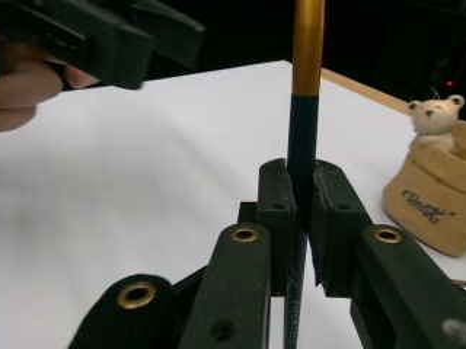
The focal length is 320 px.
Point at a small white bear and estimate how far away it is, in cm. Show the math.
Position in the image: (434, 112)
Opposite edges: (435, 99), (442, 146)
Size in pixels = √((442 − 435)² + (146 − 99)²) = 48 px
Real size ≈ 3.2 cm
Depth = focal length × real size ÷ size in pixels = 320 × 3.2 ÷ 48 = 21.3 cm
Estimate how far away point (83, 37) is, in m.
0.119
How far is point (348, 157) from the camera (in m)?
0.342
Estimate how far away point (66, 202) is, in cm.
25.0
